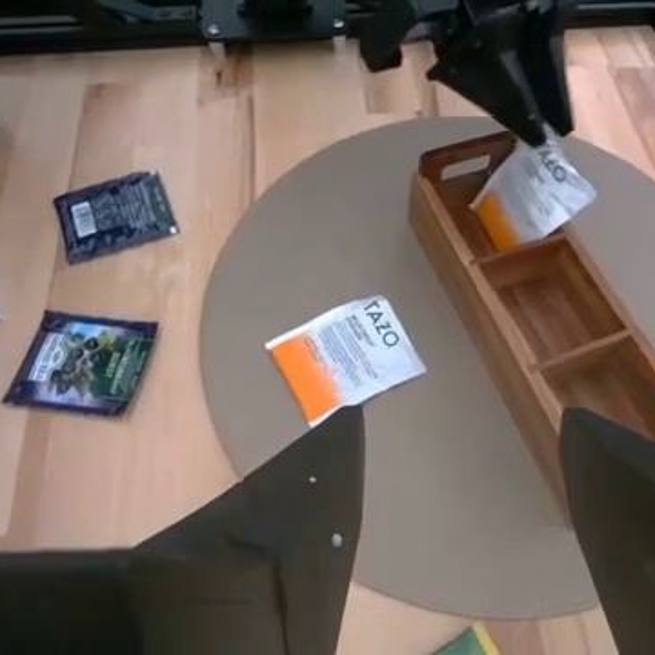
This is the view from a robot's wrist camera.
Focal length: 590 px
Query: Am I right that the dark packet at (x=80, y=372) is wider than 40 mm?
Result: Yep.
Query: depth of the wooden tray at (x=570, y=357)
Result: 336 mm.
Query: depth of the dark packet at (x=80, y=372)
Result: 362 mm.
